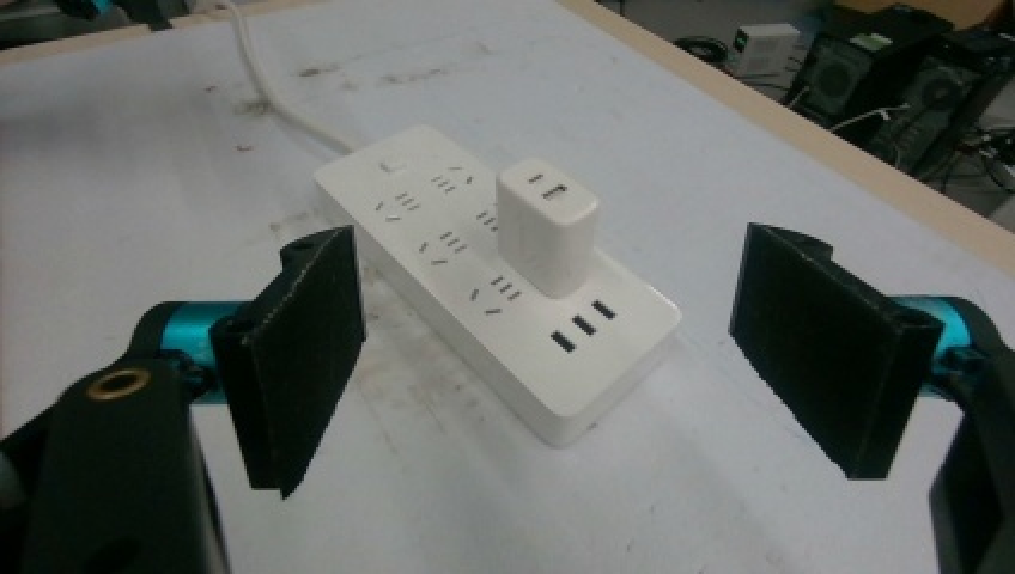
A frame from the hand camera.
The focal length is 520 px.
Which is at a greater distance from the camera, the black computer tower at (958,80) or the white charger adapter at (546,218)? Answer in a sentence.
The black computer tower is farther.

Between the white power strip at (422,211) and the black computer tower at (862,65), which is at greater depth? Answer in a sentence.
My answer is the black computer tower.

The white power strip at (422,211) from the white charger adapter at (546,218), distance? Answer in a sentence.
I get 9.5 cm.

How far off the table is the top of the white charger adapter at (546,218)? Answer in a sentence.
It reaches 8.0 cm.

